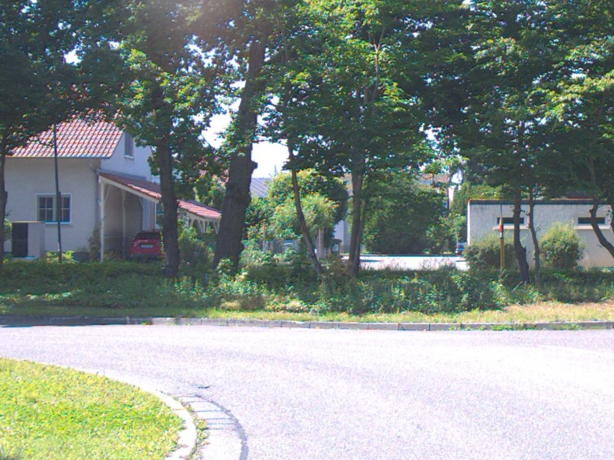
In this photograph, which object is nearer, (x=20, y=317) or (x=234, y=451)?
(x=234, y=451)

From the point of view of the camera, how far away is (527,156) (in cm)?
2135

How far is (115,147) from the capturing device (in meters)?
43.4

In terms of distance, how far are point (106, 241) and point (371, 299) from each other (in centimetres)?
2720

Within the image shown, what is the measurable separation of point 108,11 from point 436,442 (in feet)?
59.2

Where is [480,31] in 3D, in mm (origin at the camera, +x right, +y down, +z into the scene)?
(4161, -4546, 25112)

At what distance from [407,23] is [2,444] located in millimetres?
19266

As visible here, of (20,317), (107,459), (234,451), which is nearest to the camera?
(107,459)

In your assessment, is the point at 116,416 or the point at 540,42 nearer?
the point at 116,416

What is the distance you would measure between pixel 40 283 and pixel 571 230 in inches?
756

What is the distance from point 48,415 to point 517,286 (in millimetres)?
16911

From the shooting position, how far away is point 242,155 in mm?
20500

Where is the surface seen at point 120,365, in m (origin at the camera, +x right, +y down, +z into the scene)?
(-2.12, 1.47, 12.29)

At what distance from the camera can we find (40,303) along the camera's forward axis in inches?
866

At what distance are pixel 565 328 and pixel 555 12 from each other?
286 inches

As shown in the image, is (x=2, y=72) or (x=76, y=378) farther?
(x=2, y=72)

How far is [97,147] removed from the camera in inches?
1712

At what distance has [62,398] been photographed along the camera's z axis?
29.6 feet

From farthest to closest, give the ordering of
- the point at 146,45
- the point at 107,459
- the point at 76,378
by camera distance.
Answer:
the point at 146,45, the point at 76,378, the point at 107,459

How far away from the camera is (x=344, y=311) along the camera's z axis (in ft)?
61.8

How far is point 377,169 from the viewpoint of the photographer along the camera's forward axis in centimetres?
2073

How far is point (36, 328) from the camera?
18114 mm

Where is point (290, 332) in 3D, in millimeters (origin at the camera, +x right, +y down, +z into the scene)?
(-251, 1520, 16458)
